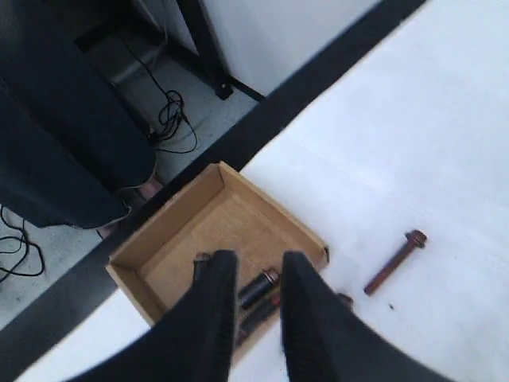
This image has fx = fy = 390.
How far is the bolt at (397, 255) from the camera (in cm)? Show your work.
Real size ~ 7.0 cm
Endpoints: (364, 286), (422, 233)
Size in pixels = sqrt((422 - 364)**2 + (286 - 233)**2) = 79 px
Distance = focal length * real size / size in pixels = 390 * 7.0 / 79 = 34.6 cm
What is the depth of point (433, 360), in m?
0.31
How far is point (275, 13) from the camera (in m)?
1.02
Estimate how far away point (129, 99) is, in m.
1.69
